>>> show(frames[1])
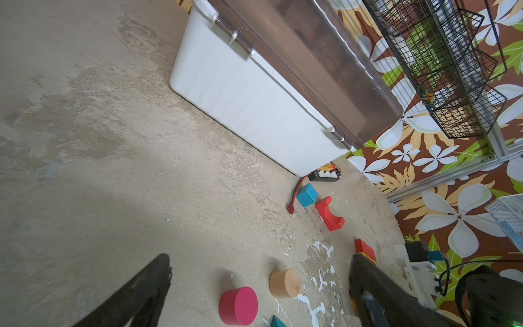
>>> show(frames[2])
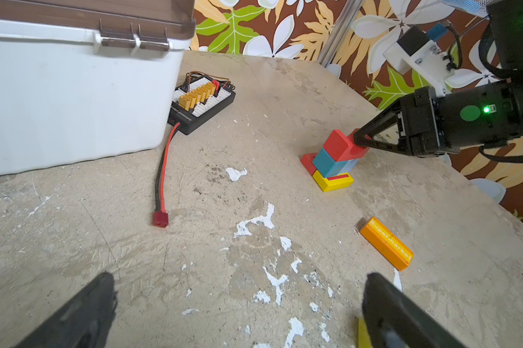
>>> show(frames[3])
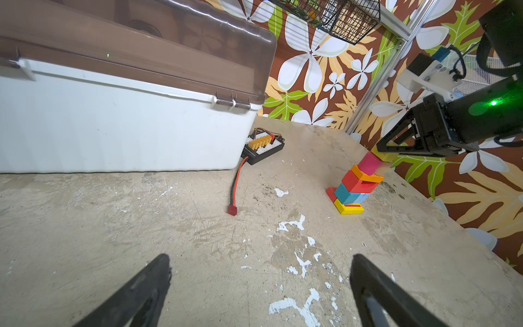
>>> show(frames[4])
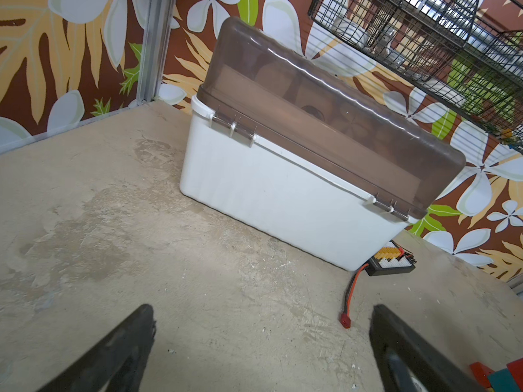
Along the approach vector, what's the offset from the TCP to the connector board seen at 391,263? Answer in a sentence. I'd say 25.6 centimetres.
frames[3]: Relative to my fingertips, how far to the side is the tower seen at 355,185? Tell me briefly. Probably 18.4 centimetres to the right.
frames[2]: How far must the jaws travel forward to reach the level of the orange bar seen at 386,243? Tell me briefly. 15.8 centimetres forward.
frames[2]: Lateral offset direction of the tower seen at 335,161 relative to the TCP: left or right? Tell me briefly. Confirmed: right.
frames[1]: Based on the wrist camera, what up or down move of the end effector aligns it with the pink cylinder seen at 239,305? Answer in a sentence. Jog 11.1 centimetres down.
